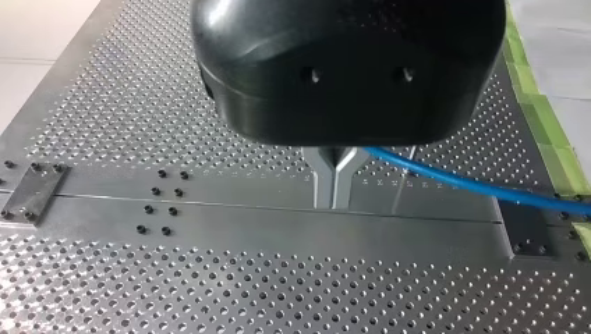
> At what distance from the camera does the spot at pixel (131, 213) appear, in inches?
21.1in
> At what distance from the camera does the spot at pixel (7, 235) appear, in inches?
20.1in
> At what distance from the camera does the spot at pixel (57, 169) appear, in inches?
22.7in
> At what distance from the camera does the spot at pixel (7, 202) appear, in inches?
21.1in
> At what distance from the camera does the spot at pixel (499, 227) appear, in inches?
20.9in
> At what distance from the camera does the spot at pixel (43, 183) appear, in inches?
22.0in
